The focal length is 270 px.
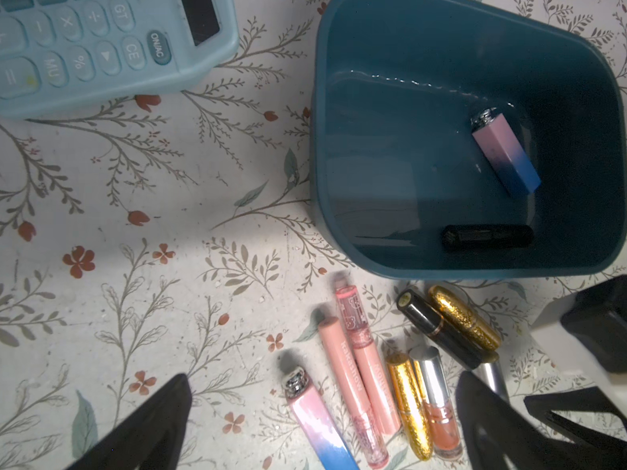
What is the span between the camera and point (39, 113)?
0.156 meters

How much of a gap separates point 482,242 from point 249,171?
189 millimetres

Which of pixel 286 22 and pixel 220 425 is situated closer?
pixel 220 425

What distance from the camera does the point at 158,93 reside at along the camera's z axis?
17.6cm

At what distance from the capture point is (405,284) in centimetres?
21.8

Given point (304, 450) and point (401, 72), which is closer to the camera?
point (304, 450)

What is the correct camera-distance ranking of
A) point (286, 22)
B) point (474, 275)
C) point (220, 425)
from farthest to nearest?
point (286, 22)
point (220, 425)
point (474, 275)

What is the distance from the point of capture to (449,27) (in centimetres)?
18.1

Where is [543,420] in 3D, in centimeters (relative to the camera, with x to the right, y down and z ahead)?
(17.4, 13.2, 19.7)

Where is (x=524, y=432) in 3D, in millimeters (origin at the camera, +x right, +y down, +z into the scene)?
(53, 46, 66)

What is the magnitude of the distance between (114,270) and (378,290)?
0.181m

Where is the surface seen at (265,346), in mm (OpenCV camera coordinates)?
(-33, 73, 189)

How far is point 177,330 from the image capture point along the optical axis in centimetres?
17.7

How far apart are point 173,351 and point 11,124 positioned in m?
0.158

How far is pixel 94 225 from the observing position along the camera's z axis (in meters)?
0.169

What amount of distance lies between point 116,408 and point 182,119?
17.6 cm

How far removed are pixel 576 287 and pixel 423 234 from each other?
18.9 centimetres

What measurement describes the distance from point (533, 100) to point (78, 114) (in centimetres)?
35.3

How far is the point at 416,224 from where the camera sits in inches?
8.59

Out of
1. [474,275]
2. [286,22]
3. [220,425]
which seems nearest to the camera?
[474,275]

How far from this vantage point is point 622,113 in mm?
194

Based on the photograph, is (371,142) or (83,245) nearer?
(83,245)

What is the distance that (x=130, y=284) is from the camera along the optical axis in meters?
0.172
